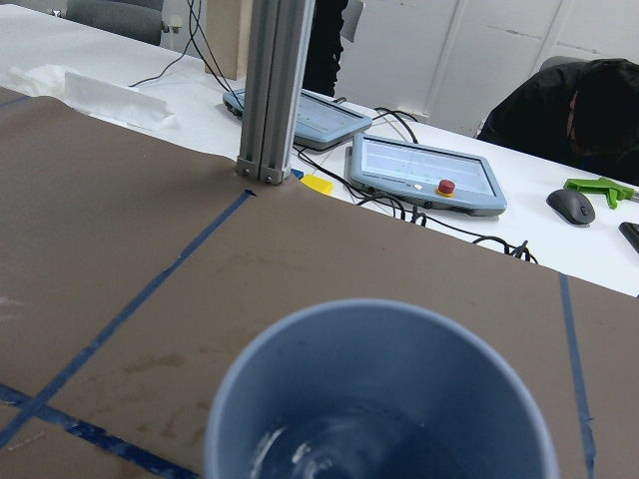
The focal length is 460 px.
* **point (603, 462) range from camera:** 363mm
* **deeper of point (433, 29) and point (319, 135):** Point (433, 29)
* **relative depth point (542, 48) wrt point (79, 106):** 1151mm
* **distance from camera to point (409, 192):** 828mm
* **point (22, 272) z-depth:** 411mm
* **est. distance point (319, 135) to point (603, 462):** 740mm
